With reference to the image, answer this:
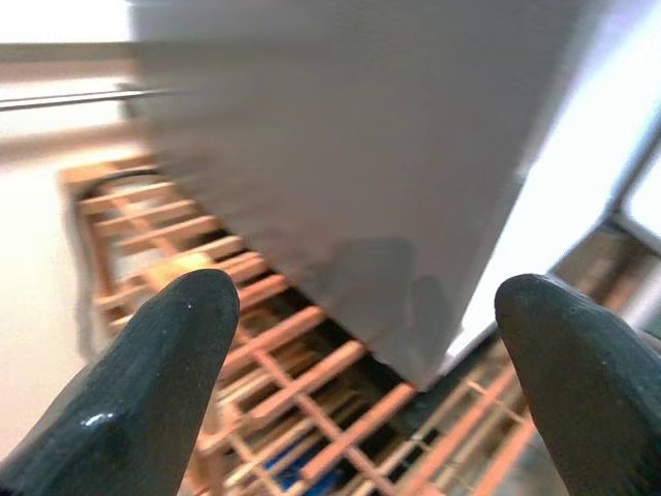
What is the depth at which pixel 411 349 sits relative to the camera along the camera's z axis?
281mm

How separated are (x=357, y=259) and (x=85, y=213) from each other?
0.362 m

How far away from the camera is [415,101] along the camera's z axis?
209 millimetres

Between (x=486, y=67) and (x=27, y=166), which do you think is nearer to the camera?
(x=486, y=67)

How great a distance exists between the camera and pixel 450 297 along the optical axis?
0.242 meters

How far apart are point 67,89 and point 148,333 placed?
475mm

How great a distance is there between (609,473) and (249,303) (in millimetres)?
302

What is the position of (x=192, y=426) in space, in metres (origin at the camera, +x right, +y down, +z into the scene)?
(-0.025, 0.031, 0.075)

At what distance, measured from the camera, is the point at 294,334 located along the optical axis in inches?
12.78

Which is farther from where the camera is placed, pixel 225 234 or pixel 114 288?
pixel 114 288

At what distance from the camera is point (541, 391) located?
83 mm

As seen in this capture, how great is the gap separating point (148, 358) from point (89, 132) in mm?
499

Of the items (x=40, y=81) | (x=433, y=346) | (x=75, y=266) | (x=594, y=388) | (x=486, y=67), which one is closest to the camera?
(x=594, y=388)

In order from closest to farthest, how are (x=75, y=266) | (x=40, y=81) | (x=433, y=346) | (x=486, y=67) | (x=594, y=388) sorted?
(x=594, y=388)
(x=486, y=67)
(x=433, y=346)
(x=40, y=81)
(x=75, y=266)

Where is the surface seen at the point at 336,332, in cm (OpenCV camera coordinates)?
(0.0, 6.7, 34.1)

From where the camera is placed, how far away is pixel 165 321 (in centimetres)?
7.2

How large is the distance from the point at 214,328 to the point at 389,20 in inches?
7.10

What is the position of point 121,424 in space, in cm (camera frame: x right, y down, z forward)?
(-2.9, 2.3, 5.6)

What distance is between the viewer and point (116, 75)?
0.456m

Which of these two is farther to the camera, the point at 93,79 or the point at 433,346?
the point at 93,79

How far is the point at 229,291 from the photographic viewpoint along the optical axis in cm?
9.6

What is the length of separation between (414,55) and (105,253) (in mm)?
474

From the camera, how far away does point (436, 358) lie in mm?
270
